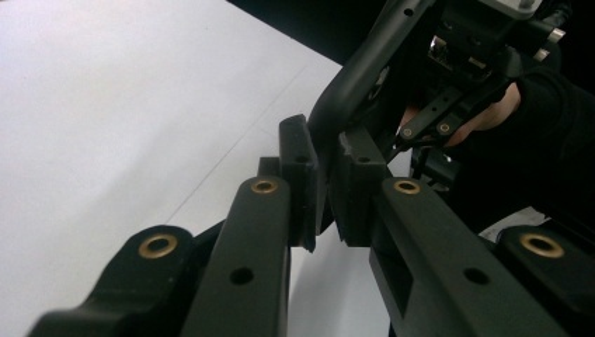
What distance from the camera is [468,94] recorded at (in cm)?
19.4

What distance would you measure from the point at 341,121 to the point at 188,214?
0.191m

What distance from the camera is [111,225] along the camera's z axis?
225 millimetres

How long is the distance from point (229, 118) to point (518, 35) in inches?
10.46

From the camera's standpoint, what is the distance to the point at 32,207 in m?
0.213

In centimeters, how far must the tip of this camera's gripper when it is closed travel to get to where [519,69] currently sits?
16.9

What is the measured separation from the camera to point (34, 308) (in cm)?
17.9

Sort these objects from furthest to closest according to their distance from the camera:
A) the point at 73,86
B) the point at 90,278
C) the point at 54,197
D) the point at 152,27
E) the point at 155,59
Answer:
the point at 152,27, the point at 155,59, the point at 73,86, the point at 54,197, the point at 90,278

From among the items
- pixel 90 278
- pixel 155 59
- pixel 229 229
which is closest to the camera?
pixel 229 229

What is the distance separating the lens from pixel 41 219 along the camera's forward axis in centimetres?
21.0

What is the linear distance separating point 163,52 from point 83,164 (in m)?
0.191

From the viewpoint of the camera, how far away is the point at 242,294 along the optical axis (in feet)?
0.167

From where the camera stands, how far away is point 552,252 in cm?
6.3

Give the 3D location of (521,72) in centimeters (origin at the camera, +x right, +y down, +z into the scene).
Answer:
(14.1, -6.1, 19.1)

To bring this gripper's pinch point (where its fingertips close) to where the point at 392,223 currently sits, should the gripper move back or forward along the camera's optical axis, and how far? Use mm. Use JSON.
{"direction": "back", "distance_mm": 35}

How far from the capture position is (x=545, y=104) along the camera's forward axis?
264 millimetres

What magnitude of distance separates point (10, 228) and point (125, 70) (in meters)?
0.196

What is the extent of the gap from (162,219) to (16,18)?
0.285 meters

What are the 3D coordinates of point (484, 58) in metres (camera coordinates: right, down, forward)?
(0.117, -0.069, 0.189)

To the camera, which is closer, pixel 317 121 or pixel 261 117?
pixel 317 121

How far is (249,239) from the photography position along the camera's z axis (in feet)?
0.206

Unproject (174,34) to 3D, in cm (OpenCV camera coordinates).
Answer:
(-16.6, -18.1, 40.8)

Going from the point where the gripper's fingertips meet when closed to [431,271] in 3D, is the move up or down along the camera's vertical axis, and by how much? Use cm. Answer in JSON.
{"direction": "down", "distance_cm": 2.3}

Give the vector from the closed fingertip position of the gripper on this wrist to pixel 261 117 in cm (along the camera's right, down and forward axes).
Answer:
(-4.8, -5.7, 25.8)

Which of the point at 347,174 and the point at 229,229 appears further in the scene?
the point at 347,174

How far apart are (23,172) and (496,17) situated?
33.1 centimetres

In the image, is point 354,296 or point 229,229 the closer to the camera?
point 229,229
